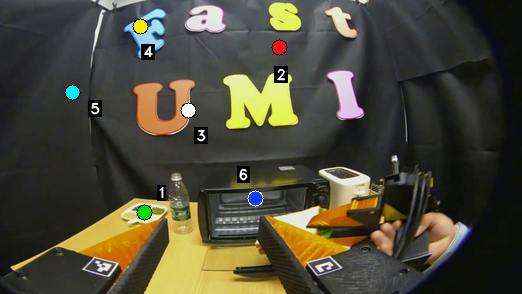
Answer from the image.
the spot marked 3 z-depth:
32.3 inches.
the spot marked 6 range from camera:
25.9 inches.
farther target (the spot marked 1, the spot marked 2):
The spot marked 2.
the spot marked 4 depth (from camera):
28.0 inches.
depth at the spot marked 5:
20.9 inches.
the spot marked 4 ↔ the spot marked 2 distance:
30.0 inches.
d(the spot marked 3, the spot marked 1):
20.8 inches.
